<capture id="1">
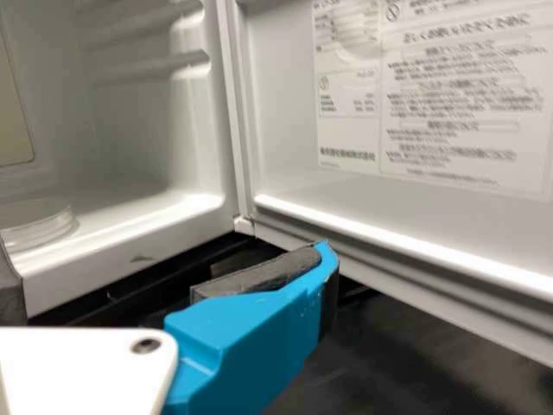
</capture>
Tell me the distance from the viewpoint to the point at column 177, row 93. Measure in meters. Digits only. 0.409
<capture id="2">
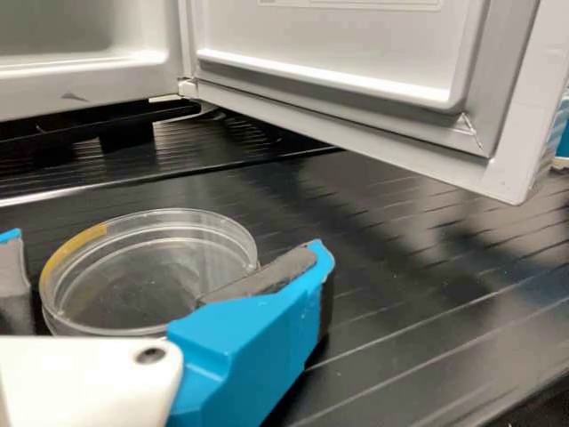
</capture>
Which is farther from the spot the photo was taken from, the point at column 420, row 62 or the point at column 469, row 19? point at column 420, row 62
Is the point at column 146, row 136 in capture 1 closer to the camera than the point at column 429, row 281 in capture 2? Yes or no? No
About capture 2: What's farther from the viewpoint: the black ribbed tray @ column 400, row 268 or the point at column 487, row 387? black ribbed tray @ column 400, row 268
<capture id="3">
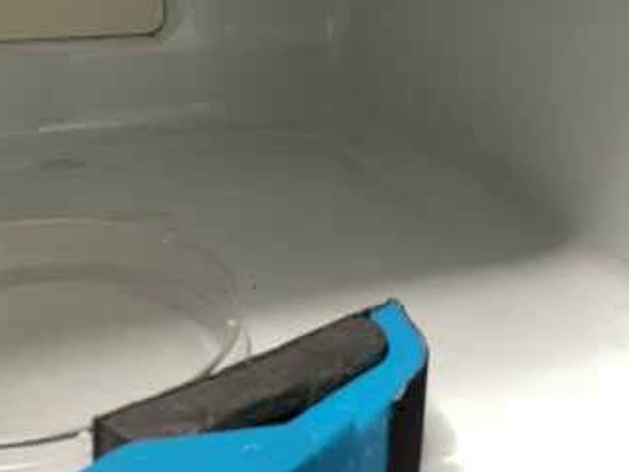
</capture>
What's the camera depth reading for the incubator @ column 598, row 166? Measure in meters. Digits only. 0.263
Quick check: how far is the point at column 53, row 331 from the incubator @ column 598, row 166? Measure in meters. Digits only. 0.163
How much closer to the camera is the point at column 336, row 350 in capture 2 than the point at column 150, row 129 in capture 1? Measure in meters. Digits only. 0.311
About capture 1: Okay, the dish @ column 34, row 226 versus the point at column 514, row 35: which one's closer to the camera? point at column 514, row 35
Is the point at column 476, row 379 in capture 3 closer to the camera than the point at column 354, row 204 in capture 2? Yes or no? Yes
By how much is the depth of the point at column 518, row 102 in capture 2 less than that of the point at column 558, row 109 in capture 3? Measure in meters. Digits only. 0.103
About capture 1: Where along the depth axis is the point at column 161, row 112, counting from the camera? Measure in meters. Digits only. 0.441
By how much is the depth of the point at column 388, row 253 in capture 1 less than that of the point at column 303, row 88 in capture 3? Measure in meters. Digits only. 0.147
